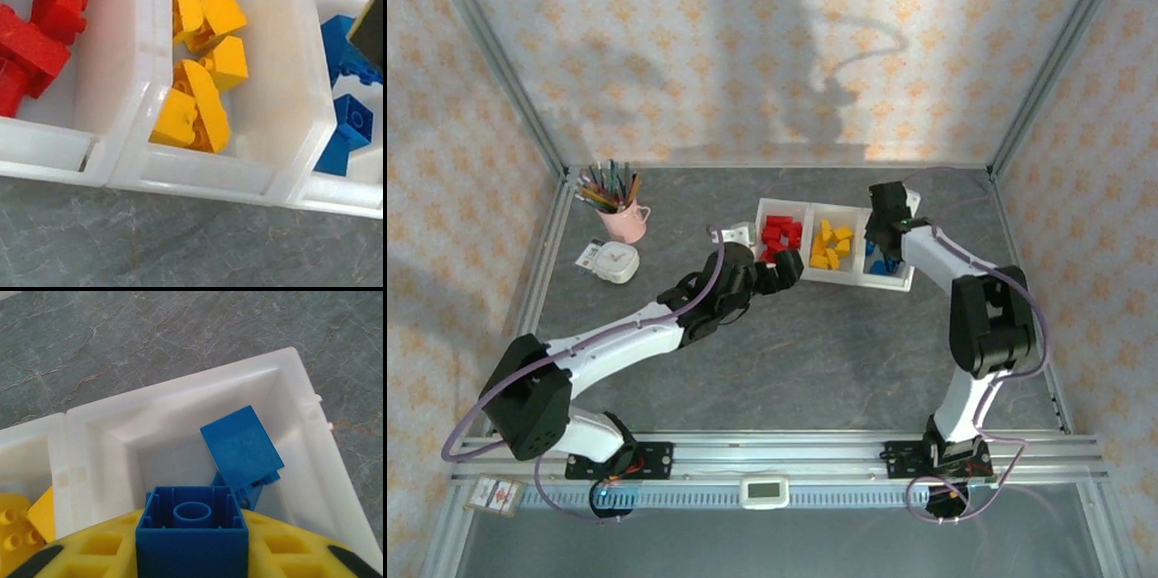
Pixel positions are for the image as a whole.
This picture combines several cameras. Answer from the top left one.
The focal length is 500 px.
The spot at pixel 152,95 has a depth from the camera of 0.243 meters.
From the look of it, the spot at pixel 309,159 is 0.313 meters from the camera.
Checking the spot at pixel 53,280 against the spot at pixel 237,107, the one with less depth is the spot at pixel 53,280.
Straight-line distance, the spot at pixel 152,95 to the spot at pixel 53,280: 0.108 meters.
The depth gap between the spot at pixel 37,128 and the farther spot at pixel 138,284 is 0.055 meters.
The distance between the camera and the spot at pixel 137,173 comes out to 0.266 meters.
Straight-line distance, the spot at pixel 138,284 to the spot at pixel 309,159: 0.126 meters.
